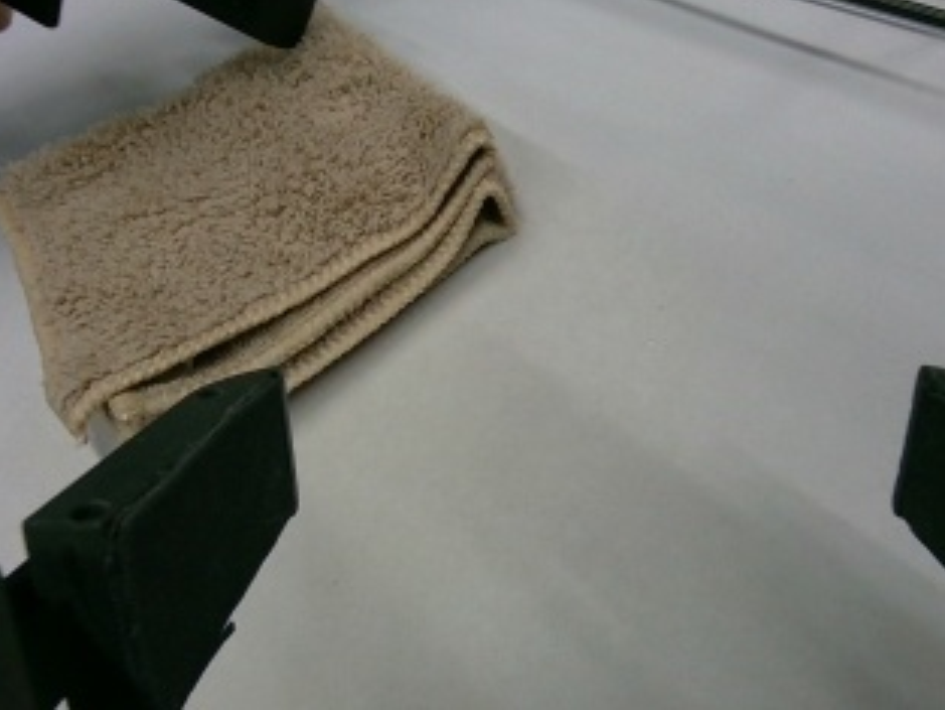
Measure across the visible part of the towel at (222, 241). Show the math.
Real span ≈ 12.9 cm
Endpoints: (36, 337), (472, 114)
Span in the image = √((472 - 36)² + (337 - 114)²) = 490 px
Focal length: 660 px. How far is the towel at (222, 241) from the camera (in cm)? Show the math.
Distance = focal length · real span / span in the image = 660 · 12.9 / 490 = 17.4 cm
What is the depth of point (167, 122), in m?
0.217
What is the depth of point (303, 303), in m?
0.163
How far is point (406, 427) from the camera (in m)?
0.154
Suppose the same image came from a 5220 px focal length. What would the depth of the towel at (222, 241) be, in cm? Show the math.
Distance = focal length · real span / span in the image = 5220 · 12.9 / 490 = 137.4 cm
